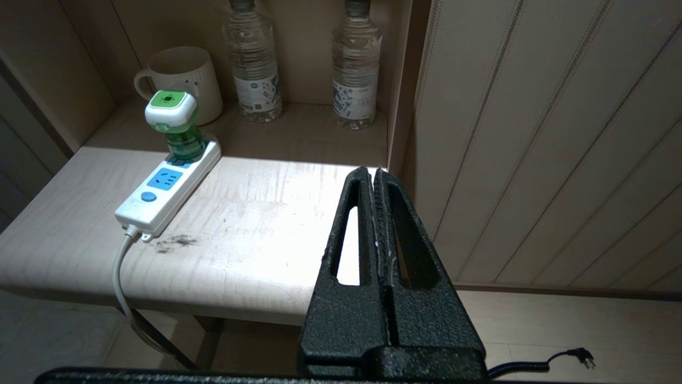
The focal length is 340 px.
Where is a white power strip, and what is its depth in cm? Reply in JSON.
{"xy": [147, 209], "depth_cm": 41.4}
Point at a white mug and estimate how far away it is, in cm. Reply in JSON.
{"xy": [195, 78], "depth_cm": 48.6}
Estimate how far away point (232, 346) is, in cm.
104.6
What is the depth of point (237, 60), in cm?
47.1
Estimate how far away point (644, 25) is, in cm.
47.3
